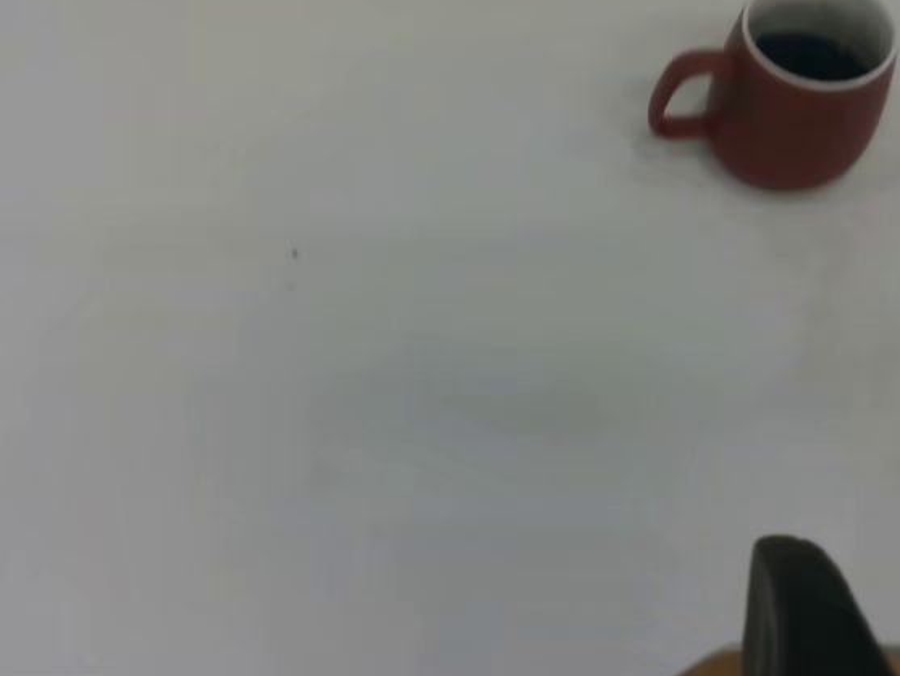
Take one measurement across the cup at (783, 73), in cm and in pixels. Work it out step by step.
True span ≈ 9.4 cm
Opposite edges: (726, 42), (877, 124)
Span in the image = sqrt((877 - 726)^2 + (124 - 42)^2) = 172 px
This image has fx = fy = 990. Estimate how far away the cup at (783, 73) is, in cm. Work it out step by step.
Depth = focal length * true span / span in the image = 990 * 9.4 / 172 = 54.1 cm
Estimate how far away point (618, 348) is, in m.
0.525
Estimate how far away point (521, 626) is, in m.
0.462
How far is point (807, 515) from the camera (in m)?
0.485
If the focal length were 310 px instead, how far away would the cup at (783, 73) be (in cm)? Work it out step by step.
Depth = focal length * true span / span in the image = 310 * 9.4 / 172 = 16.9 cm
